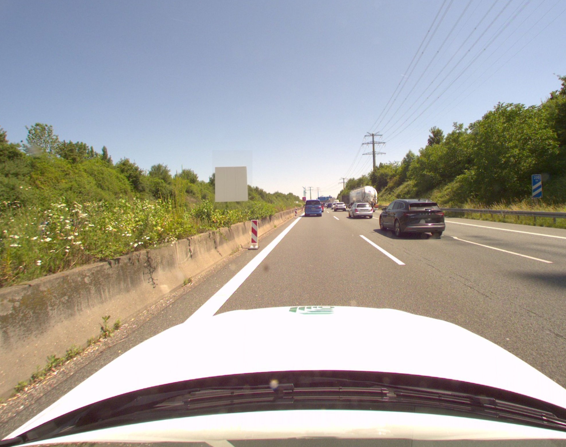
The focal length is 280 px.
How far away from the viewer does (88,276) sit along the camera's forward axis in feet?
11.8

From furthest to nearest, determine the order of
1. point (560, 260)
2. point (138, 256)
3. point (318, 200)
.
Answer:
point (318, 200) > point (560, 260) > point (138, 256)

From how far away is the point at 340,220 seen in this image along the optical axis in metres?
22.6

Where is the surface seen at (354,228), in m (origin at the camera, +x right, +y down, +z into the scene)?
(4.15, 0.25, 15.85)

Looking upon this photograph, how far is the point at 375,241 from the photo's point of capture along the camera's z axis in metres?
10.6

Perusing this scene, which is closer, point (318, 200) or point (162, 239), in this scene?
point (162, 239)

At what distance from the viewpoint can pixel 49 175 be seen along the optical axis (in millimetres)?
30308

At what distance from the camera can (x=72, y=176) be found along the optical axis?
3310 centimetres

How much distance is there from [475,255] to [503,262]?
94cm

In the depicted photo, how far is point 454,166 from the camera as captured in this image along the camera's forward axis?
3860cm

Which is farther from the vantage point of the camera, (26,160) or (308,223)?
(26,160)

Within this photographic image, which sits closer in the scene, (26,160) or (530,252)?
(530,252)

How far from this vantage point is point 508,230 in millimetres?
12644

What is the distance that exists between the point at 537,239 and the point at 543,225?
275 inches

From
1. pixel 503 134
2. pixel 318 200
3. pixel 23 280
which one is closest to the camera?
pixel 23 280

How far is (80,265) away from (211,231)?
3.95 m

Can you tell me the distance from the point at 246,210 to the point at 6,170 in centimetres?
2791

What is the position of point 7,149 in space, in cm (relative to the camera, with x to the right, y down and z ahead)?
(-2646, -729, 2924)

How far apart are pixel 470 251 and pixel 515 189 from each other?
2036 cm

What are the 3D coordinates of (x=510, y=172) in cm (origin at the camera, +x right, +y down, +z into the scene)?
(1831, -404, 2056)

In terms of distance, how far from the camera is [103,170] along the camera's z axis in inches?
1460

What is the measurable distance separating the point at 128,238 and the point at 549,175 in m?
29.2

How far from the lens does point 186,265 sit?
5.99 metres
